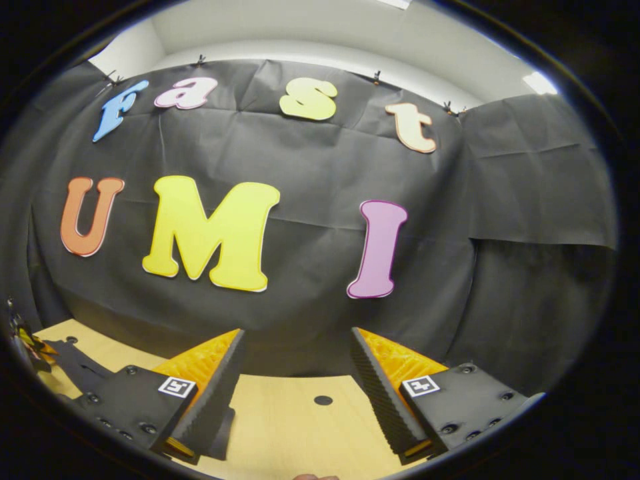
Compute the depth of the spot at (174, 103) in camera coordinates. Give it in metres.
Approximately 0.49 m.
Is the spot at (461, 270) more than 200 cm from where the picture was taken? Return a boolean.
False
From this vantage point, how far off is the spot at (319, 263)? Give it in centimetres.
Approximately 61 cm.
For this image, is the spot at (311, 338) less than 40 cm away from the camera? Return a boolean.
False
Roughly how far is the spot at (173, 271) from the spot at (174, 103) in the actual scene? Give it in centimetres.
Approximately 70 cm.
